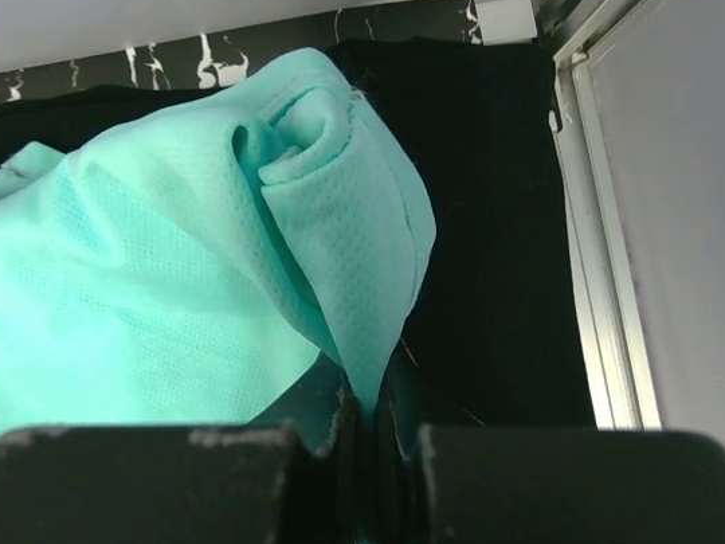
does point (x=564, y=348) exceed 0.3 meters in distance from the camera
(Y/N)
N
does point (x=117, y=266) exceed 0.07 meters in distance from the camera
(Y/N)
Y
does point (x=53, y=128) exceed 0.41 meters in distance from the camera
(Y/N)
N
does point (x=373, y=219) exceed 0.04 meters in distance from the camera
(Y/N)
Y
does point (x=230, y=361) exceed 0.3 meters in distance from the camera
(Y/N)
N
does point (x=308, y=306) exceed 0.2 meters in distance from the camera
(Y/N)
N
